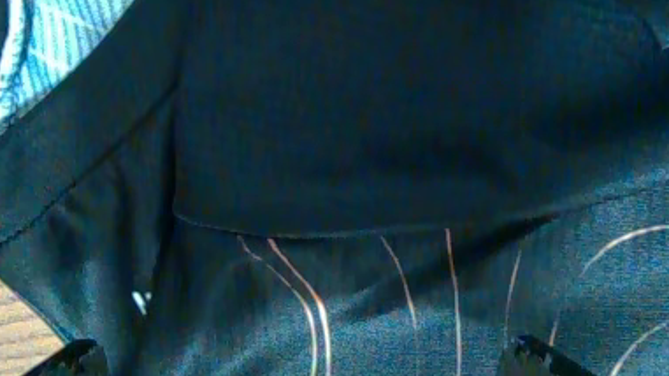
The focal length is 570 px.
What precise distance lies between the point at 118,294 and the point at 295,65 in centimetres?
6.0

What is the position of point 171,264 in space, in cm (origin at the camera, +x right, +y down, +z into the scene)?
(-3.4, 1.6, 11.6)

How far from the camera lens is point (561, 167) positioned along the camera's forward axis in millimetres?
103

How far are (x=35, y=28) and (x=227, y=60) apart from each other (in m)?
0.038

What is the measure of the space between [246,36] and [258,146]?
21 millimetres

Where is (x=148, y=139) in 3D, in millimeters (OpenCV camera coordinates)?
(-37, -10, 110)

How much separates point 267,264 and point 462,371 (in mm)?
44

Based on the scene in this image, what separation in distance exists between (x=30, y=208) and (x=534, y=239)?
0.100 metres

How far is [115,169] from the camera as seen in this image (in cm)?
11.2

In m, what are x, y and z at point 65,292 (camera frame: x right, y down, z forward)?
(-0.057, 0.022, 0.118)

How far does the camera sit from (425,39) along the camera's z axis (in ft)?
0.330

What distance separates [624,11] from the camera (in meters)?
0.097

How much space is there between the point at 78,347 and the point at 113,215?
0.103 ft

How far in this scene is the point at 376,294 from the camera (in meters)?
0.113

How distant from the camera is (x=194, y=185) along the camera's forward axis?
0.363 feet

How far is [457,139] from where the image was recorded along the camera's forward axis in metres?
0.104

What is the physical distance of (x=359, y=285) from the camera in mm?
113

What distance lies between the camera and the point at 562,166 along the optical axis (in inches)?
4.06
